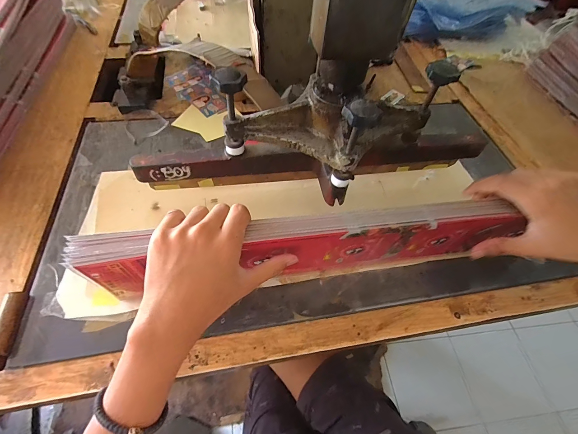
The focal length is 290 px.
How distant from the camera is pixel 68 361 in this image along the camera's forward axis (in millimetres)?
303

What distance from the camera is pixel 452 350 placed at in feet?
3.922

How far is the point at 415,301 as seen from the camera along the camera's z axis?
0.366 meters

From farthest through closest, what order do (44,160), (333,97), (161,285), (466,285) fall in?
(44,160), (466,285), (333,97), (161,285)

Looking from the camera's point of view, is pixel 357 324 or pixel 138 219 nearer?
pixel 357 324

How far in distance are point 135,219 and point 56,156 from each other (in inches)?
8.16

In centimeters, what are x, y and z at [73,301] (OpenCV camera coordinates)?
(-25.2, 9.9, 33.7)

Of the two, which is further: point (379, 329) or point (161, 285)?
point (379, 329)

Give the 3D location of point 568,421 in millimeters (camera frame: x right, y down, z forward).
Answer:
(1137, 832, 1170)

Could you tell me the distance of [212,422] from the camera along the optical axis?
971 millimetres

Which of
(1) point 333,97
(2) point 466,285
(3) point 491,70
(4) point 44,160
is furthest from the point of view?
(3) point 491,70

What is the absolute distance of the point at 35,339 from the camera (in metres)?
0.313

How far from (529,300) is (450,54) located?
65.7 cm

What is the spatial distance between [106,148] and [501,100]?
2.638 feet

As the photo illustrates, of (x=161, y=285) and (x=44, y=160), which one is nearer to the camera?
(x=161, y=285)

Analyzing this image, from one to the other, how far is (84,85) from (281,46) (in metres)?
0.409

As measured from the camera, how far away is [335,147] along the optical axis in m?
0.326

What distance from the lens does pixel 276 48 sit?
0.538m

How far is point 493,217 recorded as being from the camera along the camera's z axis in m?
0.317

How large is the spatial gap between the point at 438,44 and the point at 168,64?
0.710m

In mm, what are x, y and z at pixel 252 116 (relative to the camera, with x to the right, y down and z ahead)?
(-42, -115, 329)

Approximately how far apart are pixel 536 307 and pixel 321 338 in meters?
0.296

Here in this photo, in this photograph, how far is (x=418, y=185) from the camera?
18.52 inches
